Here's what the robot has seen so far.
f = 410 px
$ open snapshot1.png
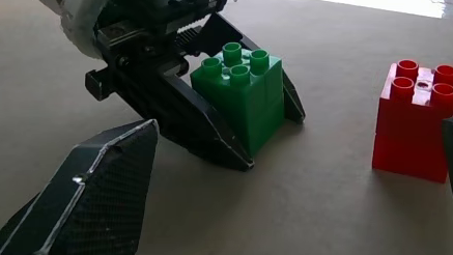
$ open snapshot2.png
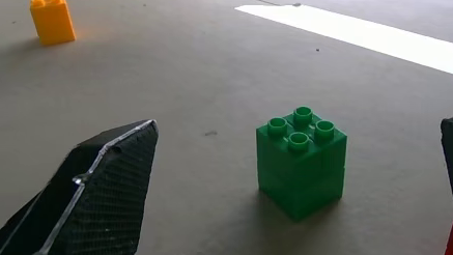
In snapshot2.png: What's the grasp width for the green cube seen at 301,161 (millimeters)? Approx. 42 millimeters
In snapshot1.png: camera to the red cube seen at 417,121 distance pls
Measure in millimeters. Approx. 160 millimeters
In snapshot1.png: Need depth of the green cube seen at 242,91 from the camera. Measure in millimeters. Approx. 181 millimeters
